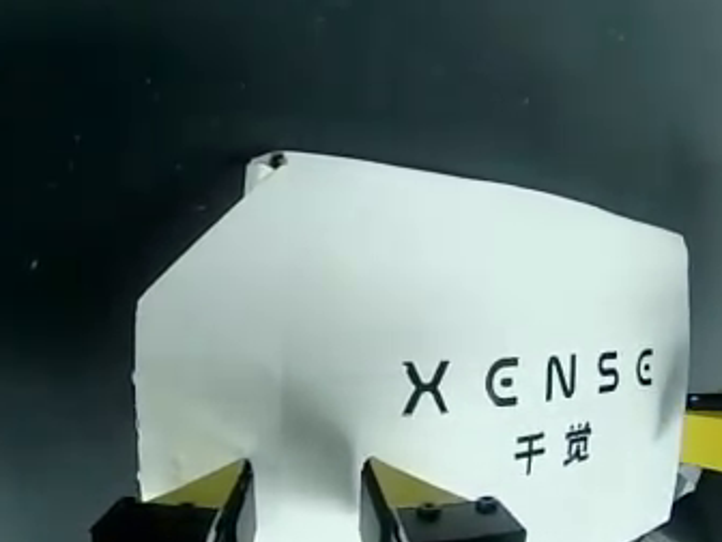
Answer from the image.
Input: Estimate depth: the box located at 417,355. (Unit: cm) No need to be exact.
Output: Looks like 13 centimeters.
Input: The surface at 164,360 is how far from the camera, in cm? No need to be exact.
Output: Approximately 11 centimeters.
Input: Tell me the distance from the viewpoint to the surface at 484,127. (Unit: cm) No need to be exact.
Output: 18 centimeters.
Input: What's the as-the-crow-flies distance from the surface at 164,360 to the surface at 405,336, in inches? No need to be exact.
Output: That's roughly 3 inches.
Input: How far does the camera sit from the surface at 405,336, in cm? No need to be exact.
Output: Looks like 13 centimeters.
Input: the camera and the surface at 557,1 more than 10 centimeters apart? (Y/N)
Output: Y
